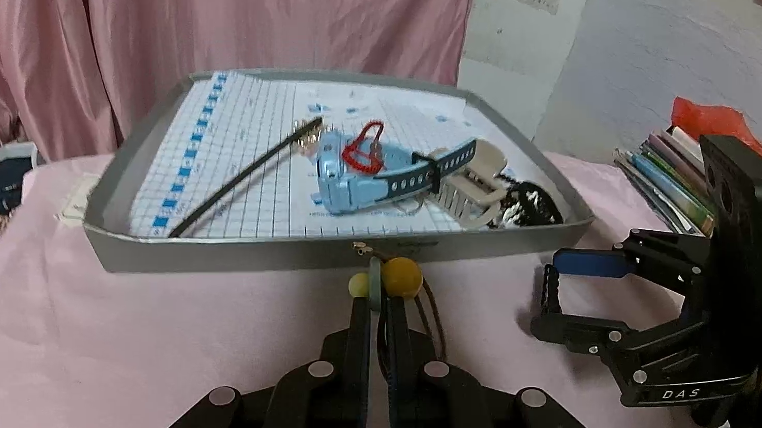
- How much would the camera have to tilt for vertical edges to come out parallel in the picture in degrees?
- around 41°
